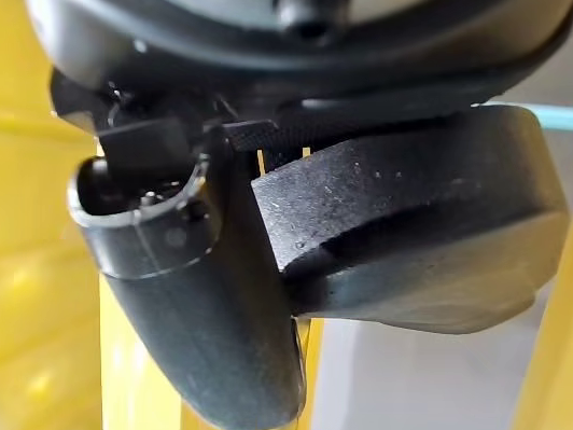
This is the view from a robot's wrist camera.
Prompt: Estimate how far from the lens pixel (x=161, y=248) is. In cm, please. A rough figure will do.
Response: 6 centimetres, roughly.

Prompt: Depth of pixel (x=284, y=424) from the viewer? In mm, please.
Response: About 89 millimetres.

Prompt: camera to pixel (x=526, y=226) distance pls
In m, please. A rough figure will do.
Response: About 0.08 metres from the camera.

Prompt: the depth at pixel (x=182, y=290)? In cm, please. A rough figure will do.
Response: The depth is 7 centimetres.

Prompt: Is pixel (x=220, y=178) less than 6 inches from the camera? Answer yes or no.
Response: yes

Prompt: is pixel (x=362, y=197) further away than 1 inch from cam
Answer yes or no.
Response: yes

